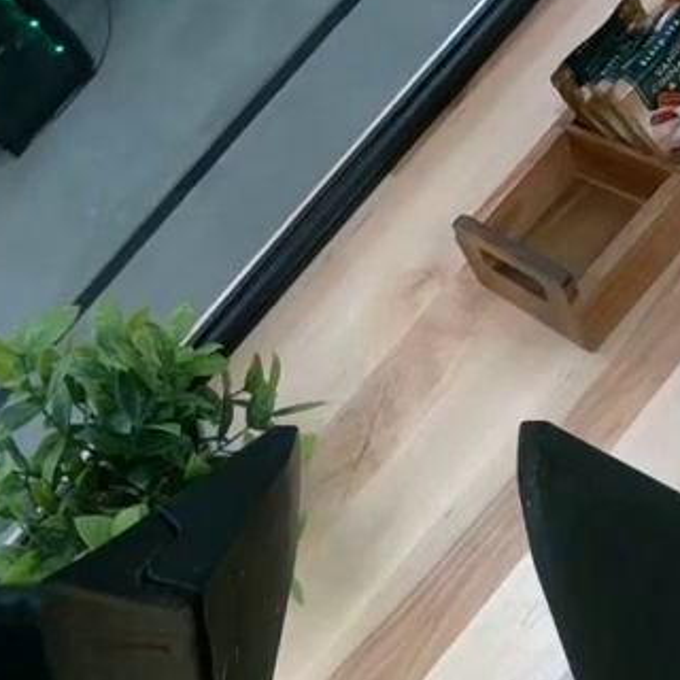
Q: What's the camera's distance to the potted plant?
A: 295 mm
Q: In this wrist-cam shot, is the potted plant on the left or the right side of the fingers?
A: left
